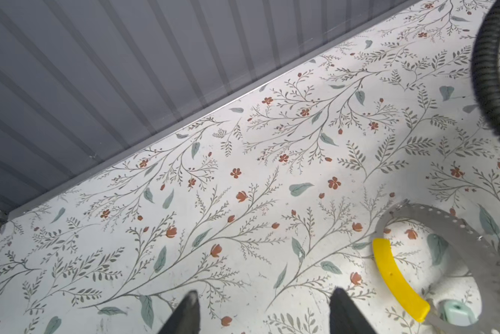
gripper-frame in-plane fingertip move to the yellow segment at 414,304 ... Right: 13.0 cm, down: 11.2 cm.
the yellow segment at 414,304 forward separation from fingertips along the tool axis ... 7.7 cm.
